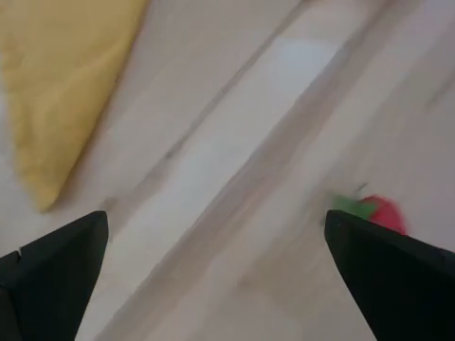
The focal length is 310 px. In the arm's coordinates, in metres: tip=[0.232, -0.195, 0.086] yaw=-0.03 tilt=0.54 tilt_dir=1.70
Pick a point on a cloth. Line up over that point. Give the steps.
Cloth: pixel (63, 39)
Spot straight below the gripper: (221, 228)
Error right in the picture ≈ -0.119 m
Error up in the picture ≈ 0.145 m
Picture right, in the arm's axes = (cos(yaw), sin(yaw)) = (cos(-0.03), sin(-0.03)) = (1.000, -0.030)
Picture up, in the arm's axes = (-sin(yaw), cos(yaw)) = (0.030, 1.000)
Move = error right × picture right + error up × picture up = -0.119 × (1.000, -0.030) + 0.145 × (0.030, 1.000) = (-0.115, 0.149) m
Goal = tip + move = (0.232, -0.195) + (-0.115, 0.149) = (0.117, -0.046) m
Length of the move = √((-0.115)² + 0.149²) = 0.188 m
Lined up already (within 0.02 m)? 0.188 ≥ 0.02, so no
